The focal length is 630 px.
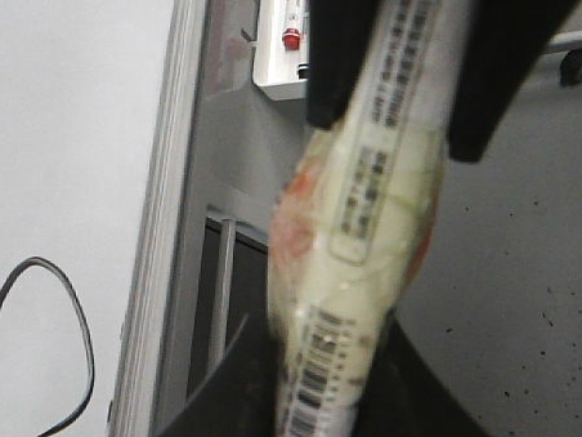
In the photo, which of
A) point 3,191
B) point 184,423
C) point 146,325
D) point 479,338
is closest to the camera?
point 184,423

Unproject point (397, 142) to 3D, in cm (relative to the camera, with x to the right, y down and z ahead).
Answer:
(1.4, -1.0, 8.3)

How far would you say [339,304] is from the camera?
91 millimetres

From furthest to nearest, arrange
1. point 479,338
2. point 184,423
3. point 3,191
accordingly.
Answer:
point 479,338 > point 3,191 > point 184,423

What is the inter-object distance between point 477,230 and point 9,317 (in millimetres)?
904

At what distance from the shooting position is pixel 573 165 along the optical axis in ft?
3.376

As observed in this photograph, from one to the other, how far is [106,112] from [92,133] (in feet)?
0.042

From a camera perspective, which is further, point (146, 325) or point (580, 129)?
point (580, 129)

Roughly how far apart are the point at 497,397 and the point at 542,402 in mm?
65

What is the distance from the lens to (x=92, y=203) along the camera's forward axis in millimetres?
298

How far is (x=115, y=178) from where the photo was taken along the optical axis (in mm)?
306

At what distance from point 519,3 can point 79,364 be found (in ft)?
0.841

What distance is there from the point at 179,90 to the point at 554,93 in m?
0.919

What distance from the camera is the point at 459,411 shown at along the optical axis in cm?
8.4

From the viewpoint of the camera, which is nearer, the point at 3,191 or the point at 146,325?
the point at 3,191

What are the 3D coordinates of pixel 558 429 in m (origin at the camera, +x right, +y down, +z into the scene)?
(0.388, 0.305, 0.931)

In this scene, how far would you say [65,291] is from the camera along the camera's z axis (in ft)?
0.936

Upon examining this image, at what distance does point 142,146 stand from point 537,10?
0.264 metres

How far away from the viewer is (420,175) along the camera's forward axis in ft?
0.280

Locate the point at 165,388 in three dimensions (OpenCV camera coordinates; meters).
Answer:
(-0.058, 0.079, 0.307)

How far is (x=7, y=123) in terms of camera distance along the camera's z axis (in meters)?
0.284

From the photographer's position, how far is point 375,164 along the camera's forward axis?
8.5 centimetres

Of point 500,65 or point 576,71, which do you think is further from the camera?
point 576,71
